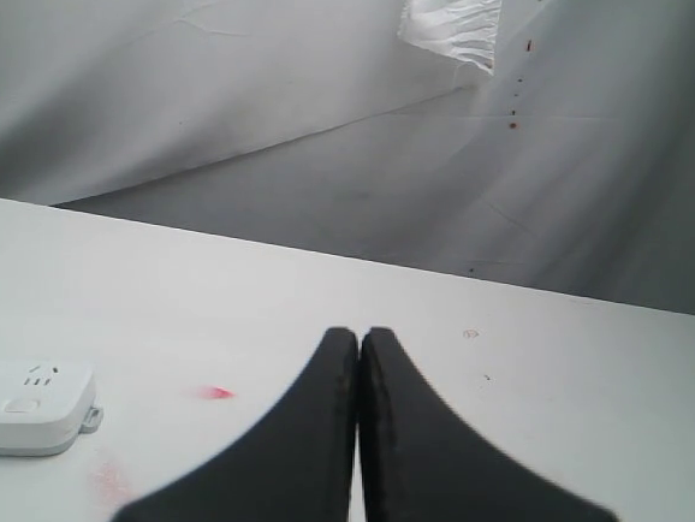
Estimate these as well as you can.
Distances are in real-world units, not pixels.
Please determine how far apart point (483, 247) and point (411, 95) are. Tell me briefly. Best guess: 29.2 centimeters.
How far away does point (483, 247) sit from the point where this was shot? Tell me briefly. Somewhere near 103.1 centimeters.
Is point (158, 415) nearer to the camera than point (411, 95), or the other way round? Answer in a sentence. Point (158, 415) is in front.
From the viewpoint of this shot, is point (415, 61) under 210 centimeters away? yes
